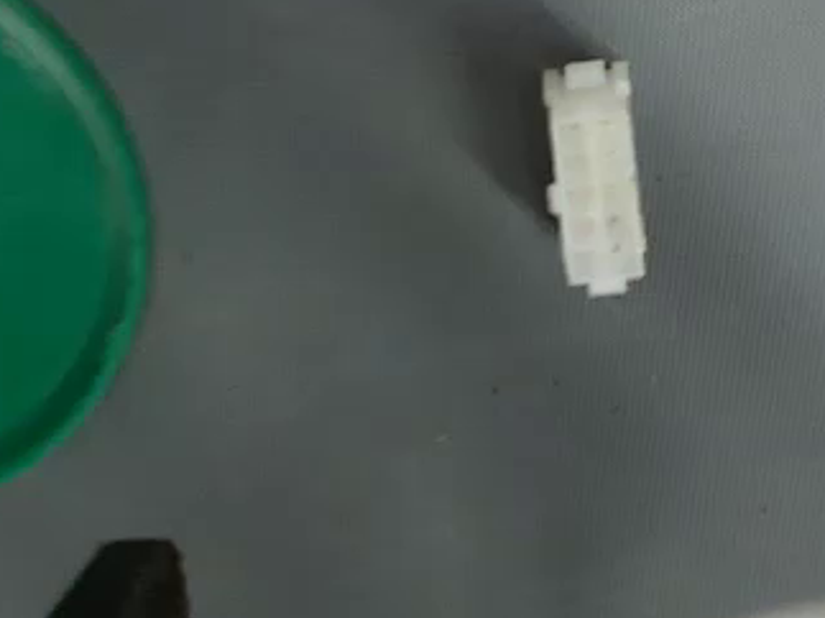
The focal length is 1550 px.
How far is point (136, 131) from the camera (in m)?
0.212
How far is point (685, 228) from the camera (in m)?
0.216
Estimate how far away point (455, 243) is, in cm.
21.6
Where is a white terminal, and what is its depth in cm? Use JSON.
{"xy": [591, 192], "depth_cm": 19.8}
